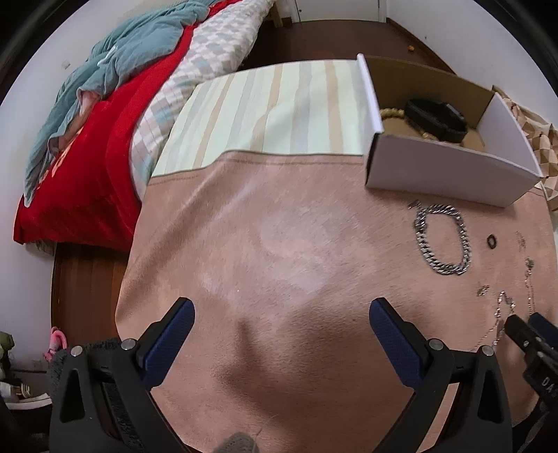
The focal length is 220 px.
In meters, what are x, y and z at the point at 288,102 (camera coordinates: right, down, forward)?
(0.009, -0.157, 0.214)

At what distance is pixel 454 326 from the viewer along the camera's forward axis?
12.3 cm

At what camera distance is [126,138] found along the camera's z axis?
8.63 inches

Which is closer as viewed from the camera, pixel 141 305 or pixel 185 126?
pixel 141 305

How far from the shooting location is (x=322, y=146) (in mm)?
196

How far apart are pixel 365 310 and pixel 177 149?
281 mm

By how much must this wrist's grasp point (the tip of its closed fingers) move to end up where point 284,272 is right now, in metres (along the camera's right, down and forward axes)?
(0.003, -0.007, 0.038)

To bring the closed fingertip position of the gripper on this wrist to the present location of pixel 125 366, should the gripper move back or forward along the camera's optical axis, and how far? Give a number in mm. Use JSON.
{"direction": "back", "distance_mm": 80}

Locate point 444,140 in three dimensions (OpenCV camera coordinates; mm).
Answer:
(171, -102, 159)

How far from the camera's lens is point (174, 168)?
233 mm

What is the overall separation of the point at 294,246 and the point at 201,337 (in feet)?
0.375

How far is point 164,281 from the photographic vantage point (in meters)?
0.187

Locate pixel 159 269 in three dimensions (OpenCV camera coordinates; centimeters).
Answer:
(-12.3, 3.3, 19.1)

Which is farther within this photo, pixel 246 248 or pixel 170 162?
pixel 170 162

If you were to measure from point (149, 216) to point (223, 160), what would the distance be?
112mm

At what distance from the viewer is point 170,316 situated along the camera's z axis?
0.086m

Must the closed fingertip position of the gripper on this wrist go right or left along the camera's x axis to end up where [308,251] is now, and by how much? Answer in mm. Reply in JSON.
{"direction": "right", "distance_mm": 22}

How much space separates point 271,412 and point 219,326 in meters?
0.089

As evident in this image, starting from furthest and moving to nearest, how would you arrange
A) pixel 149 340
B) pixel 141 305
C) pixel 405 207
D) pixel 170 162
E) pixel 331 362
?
pixel 170 162, pixel 141 305, pixel 405 207, pixel 331 362, pixel 149 340

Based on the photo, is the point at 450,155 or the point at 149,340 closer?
the point at 149,340

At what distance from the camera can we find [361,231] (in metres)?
0.165

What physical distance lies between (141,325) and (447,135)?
37.7 centimetres

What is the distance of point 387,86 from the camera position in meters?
0.166

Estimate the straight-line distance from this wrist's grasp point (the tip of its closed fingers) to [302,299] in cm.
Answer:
3.6

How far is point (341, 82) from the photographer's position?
0.723 ft

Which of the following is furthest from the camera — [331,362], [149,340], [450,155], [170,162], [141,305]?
[170,162]

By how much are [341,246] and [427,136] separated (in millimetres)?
157
